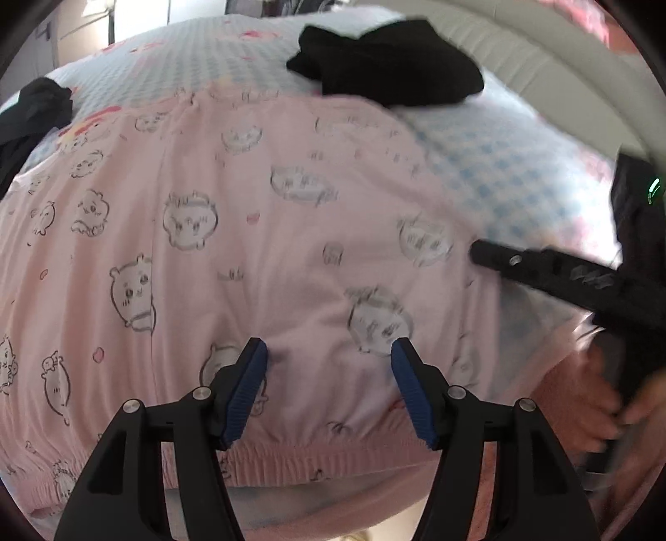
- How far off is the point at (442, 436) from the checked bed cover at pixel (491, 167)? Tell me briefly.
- ~30.3 cm
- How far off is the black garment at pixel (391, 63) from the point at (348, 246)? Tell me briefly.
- ~31.2 cm
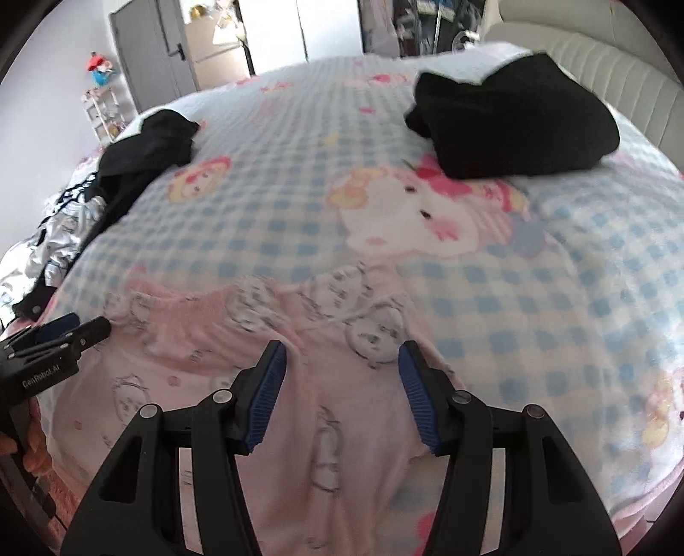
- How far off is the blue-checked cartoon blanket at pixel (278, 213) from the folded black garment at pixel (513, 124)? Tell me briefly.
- ~28.7 cm
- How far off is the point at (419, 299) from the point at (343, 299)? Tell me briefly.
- ~4.7 cm
